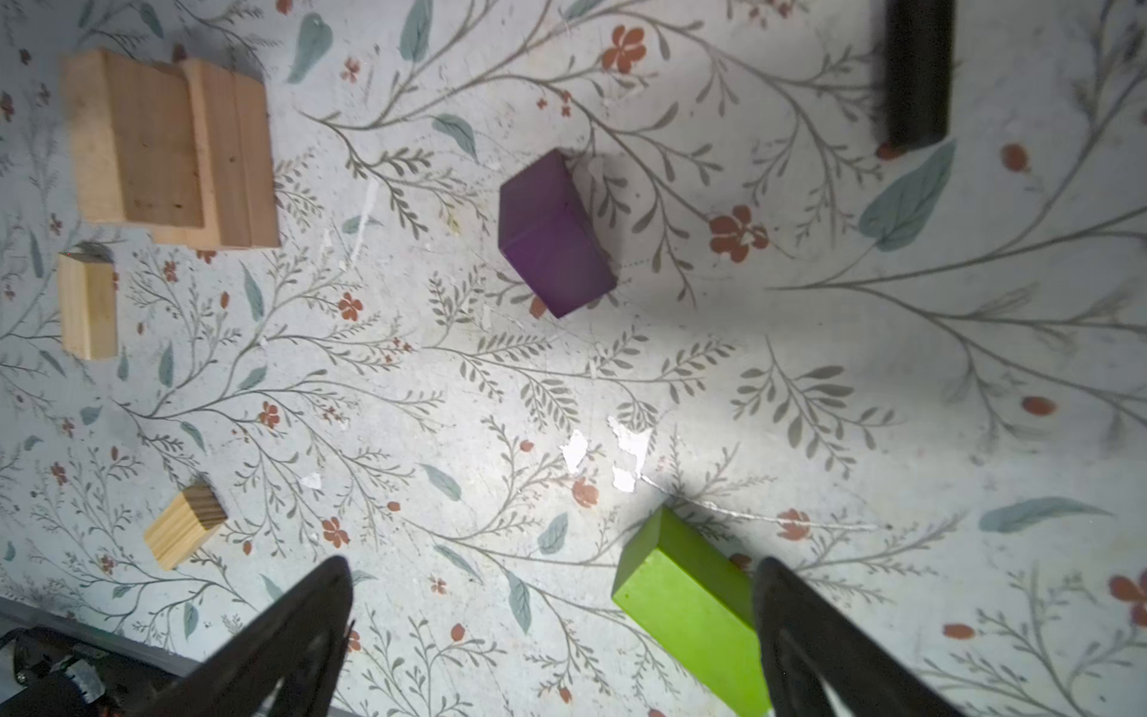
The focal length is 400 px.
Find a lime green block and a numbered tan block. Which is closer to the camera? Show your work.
Lime green block: at (683, 591), depth ≈ 14.0 cm
Numbered tan block: at (189, 521), depth ≈ 25.0 cm
Comparison: 14.0 < 25.0
Closer: lime green block
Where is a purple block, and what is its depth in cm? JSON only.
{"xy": [547, 242], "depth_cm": 14.2}
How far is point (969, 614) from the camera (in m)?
0.139
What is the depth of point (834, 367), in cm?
14.1
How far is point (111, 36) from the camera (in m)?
0.229
